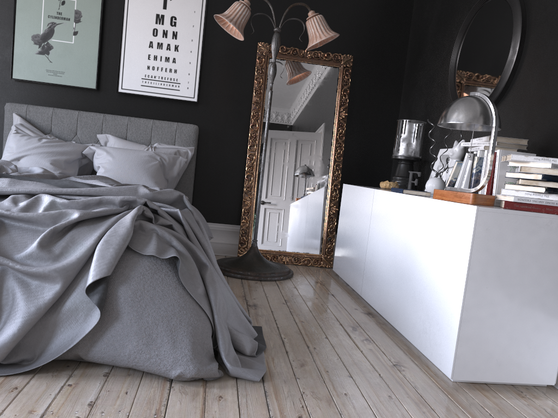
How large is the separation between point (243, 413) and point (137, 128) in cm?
345

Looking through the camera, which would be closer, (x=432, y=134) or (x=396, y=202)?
(x=396, y=202)

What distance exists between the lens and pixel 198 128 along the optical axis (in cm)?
475

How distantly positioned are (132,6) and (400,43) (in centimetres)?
271

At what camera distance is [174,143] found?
15.5 ft

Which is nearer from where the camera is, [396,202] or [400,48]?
[396,202]

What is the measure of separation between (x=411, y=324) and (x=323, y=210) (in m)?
2.30

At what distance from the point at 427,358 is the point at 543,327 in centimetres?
62

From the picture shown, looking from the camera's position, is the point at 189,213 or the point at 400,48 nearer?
the point at 189,213

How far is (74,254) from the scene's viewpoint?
214 centimetres

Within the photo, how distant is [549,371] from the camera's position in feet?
7.82

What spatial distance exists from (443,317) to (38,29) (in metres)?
4.38

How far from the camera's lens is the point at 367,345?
2796 mm

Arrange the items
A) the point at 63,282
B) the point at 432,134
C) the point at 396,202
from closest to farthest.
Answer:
the point at 63,282 → the point at 396,202 → the point at 432,134

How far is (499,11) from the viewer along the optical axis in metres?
3.35

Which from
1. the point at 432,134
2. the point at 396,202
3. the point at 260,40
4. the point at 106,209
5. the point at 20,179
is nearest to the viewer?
the point at 106,209

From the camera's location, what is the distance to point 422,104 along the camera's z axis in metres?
4.57

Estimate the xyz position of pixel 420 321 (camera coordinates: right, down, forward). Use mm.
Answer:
(791, 573, 2691)

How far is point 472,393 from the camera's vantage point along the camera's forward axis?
7.53 ft

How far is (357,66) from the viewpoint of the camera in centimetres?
502

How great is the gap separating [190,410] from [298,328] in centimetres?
120

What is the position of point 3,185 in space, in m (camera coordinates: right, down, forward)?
(-1.46, -0.17, 2.57)

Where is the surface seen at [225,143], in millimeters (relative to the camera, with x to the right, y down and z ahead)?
(-543, -764, 4939)
